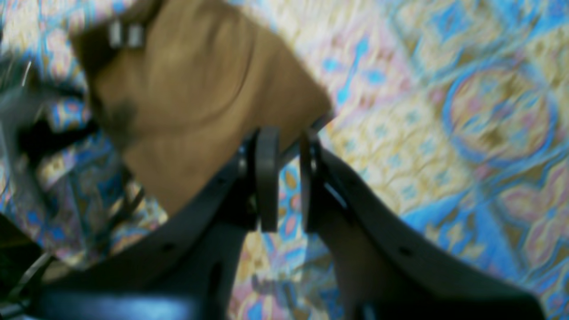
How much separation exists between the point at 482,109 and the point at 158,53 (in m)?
0.300

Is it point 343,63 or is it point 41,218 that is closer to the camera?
point 343,63

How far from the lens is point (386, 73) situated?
8.41 inches

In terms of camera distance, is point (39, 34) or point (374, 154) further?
point (39, 34)

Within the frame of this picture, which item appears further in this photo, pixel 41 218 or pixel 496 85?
pixel 41 218

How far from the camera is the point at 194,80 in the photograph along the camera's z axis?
0.233 meters

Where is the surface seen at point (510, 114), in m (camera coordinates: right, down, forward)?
(0.183, -0.037, 0.195)

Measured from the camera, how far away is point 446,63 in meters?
0.207

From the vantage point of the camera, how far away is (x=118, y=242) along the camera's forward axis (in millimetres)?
245

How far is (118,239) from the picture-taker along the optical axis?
0.805ft

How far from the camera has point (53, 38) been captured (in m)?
0.273

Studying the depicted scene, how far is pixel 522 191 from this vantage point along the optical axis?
0.189m

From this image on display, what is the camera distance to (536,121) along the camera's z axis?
0.192m

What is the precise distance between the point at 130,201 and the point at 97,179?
0.150 feet

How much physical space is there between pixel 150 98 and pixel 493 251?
1.084ft

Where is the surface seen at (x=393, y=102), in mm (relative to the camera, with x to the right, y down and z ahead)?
(94, -51, 211)

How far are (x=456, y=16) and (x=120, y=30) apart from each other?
0.314m

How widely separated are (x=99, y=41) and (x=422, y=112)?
1.035 feet

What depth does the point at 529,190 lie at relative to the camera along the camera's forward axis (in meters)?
0.188

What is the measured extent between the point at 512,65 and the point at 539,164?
3.28 inches

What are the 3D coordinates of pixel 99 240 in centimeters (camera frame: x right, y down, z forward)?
(-19.0, 8.2, 24.8)
